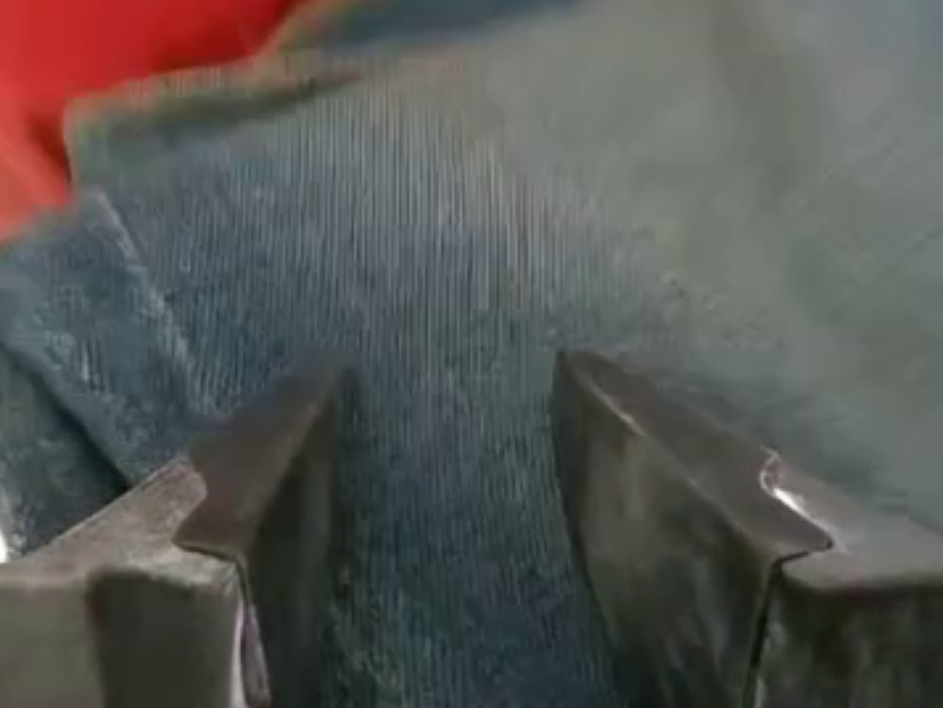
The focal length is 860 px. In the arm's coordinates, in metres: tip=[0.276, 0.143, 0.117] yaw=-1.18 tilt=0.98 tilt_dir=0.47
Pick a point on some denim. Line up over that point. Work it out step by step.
Denim: at (809, 173)
Where the gripper would land: (448, 412)
Offset right in the image ≈ 0.060 m
Offset up in the image ≈ 0.040 m
Image right, in the arm's axes = (cos(yaw), sin(yaw)) = (cos(-1.18), sin(-1.18)) = (0.381, -0.925)
Image up, in the arm's axes = (-sin(yaw), cos(yaw)) = (0.925, 0.381)
Move = offset right × image right + offset up × image up = 0.060 × (0.381, -0.925) + 0.040 × (0.925, 0.381) = (0.060, -0.040) m
Target = tip + move = (0.276, 0.143) + (0.060, -0.040) = (0.336, 0.103) m
Length of the move = √(0.060² + (-0.040)²) = 0.072 m
Lined up before moving (within 0.02 m)? 0.072 ≥ 0.02, so no
